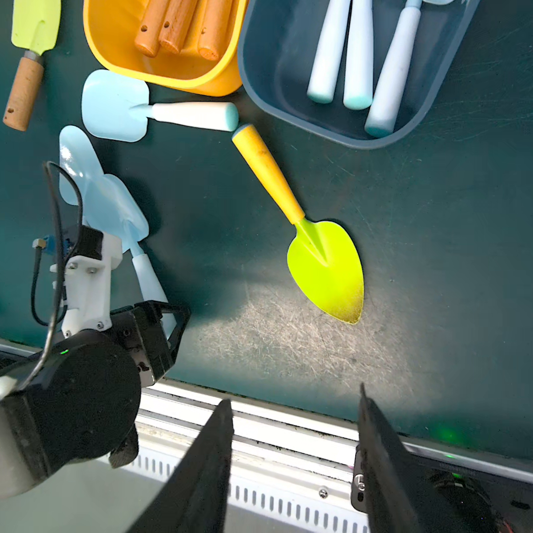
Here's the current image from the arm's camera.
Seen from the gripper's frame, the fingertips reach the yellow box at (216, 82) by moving 7 centimetres to the left, 10 centimetres up and 24 centimetres forward.
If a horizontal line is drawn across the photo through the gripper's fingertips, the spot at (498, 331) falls above it.
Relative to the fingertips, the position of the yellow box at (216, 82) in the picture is higher.
